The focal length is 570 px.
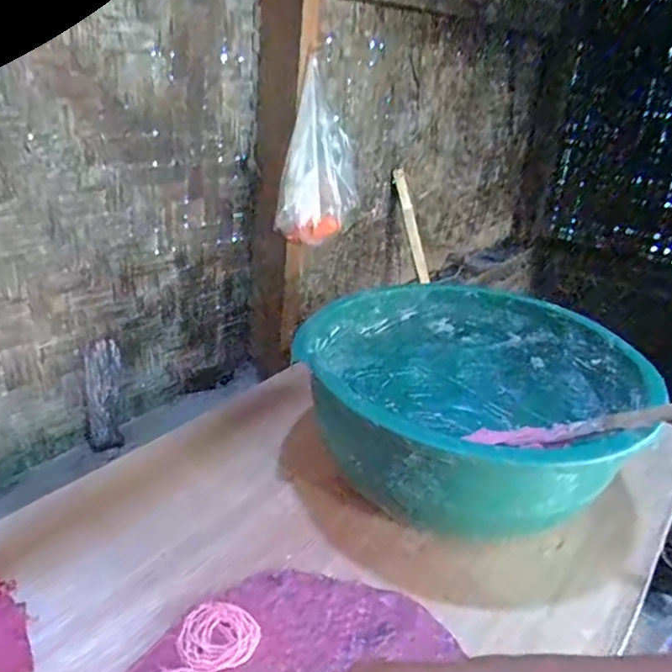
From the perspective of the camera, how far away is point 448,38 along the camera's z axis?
1.449 m

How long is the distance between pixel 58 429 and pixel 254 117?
638mm

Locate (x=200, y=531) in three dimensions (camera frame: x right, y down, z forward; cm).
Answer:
(-17.0, 24.6, 71.2)

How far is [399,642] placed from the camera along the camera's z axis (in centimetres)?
58.7

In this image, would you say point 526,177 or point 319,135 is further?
point 526,177

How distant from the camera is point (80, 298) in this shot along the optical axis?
91.5cm

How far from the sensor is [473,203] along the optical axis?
1.825 metres

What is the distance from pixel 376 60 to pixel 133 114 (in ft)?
2.002

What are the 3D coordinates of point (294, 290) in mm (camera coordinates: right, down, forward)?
(-91, -101, 1260)

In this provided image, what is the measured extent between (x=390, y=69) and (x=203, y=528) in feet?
3.497

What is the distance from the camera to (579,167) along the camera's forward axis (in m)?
1.925

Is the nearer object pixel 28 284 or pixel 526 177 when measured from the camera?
pixel 28 284

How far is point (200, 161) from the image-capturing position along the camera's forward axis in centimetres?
99.7

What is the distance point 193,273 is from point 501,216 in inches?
53.33

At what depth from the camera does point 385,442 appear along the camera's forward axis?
618 millimetres

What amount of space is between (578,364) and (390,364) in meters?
0.294

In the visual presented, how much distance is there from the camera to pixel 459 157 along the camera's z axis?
1644mm

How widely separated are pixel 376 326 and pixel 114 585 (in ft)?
1.731

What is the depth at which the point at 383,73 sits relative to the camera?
4.176 ft

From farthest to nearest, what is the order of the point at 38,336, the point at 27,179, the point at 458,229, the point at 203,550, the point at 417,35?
the point at 458,229 → the point at 417,35 → the point at 38,336 → the point at 27,179 → the point at 203,550

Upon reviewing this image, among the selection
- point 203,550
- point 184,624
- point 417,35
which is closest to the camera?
point 184,624

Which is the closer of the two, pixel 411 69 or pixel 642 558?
pixel 642 558

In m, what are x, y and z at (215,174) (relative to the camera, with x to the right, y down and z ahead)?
(-0.218, -0.292, 1.028)
